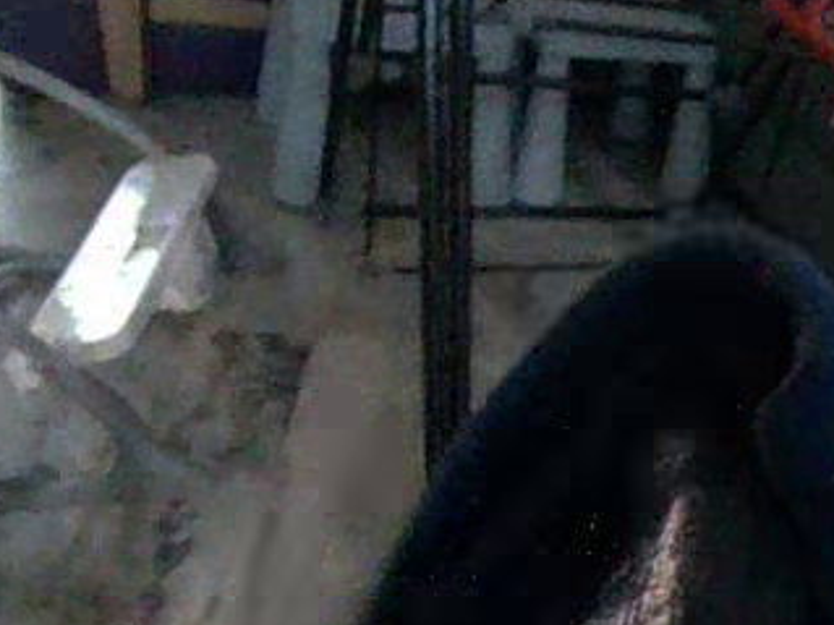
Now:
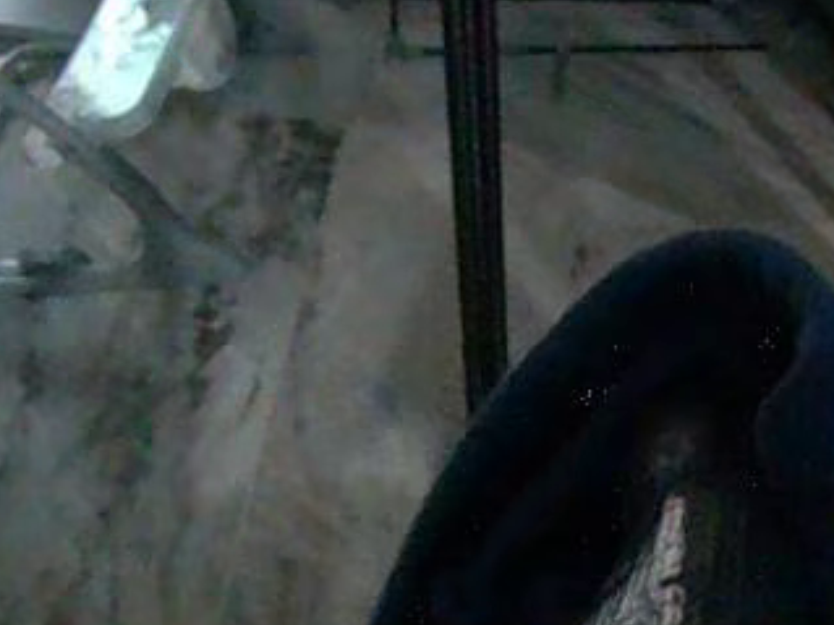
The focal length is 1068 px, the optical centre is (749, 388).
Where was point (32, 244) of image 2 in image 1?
[2, 460]
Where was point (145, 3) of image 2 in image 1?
[134, 232]
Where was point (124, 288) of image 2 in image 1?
[88, 503]
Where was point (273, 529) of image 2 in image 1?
out of view
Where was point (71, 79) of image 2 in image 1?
[56, 303]
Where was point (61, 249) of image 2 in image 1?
[30, 465]
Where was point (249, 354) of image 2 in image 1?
[209, 567]
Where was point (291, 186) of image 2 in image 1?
[260, 400]
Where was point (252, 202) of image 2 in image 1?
[221, 416]
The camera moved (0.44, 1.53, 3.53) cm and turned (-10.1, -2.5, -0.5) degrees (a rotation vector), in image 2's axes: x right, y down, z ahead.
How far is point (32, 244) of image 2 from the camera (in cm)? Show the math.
Same point in image 1: (2, 460)
Lens distortion: too large to triangulate
Estimated depth ≈ 91.1 cm
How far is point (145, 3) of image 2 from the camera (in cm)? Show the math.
Same point in image 1: (134, 232)
Lens distortion: too large to triangulate
Estimated depth ≈ 90.3 cm
